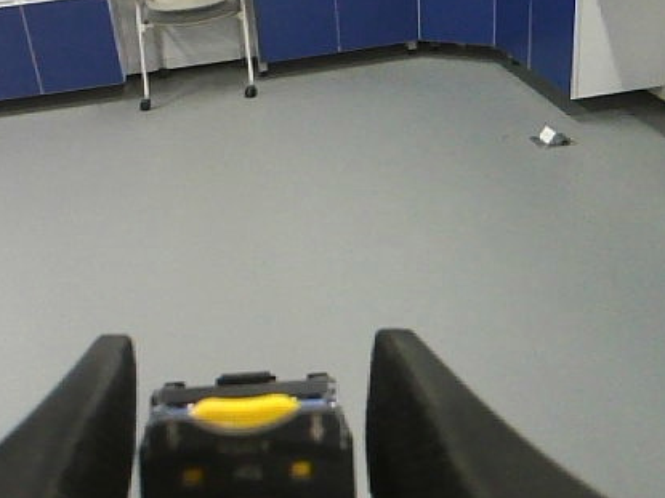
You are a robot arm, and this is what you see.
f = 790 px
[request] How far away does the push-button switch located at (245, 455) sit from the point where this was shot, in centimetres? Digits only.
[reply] 10.8
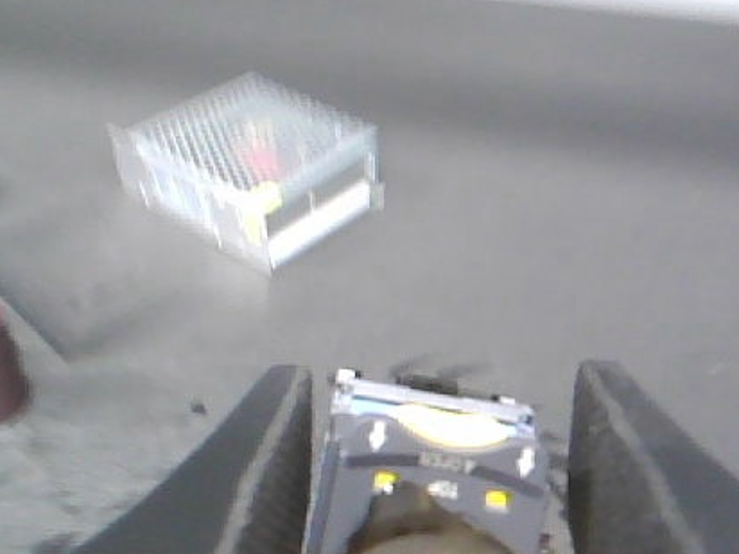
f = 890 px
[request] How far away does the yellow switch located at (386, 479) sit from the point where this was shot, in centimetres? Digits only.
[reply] 11.4
